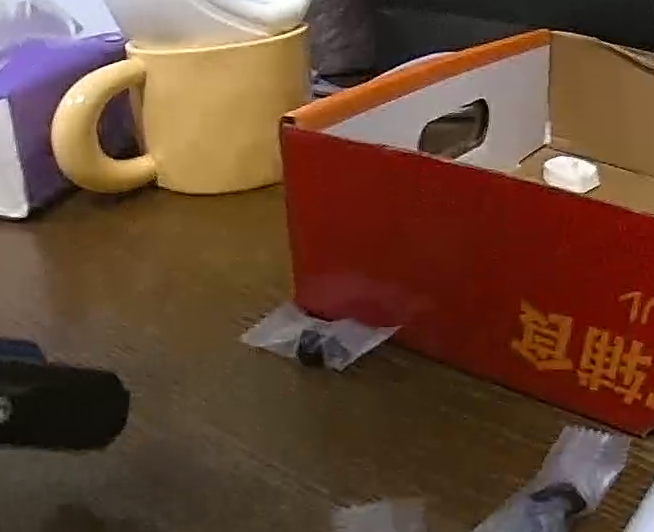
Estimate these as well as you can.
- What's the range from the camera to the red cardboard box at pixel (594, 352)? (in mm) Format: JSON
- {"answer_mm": 197}
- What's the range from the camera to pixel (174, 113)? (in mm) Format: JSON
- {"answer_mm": 355}
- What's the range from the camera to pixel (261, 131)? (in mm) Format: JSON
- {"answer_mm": 363}
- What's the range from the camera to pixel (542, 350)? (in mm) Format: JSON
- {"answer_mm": 208}
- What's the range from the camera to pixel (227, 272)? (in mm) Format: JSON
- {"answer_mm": 299}
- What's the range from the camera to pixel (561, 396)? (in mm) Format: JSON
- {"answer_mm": 211}
